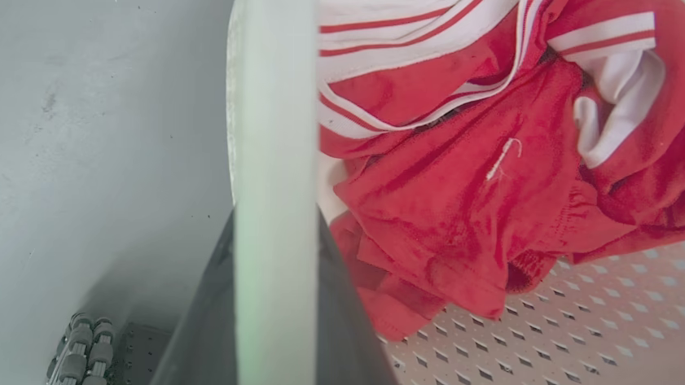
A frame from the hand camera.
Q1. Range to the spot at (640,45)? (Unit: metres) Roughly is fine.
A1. It's about 0.22 m away.

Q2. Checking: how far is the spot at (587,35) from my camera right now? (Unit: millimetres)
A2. Close to 228 mm.

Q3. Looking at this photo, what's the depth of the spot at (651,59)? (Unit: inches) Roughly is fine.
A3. About 9 in.

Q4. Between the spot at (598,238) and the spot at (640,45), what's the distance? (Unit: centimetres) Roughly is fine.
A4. roughly 11 cm

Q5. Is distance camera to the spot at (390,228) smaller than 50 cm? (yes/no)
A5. Yes

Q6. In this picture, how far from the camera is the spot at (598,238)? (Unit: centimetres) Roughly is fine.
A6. About 25 cm from the camera.

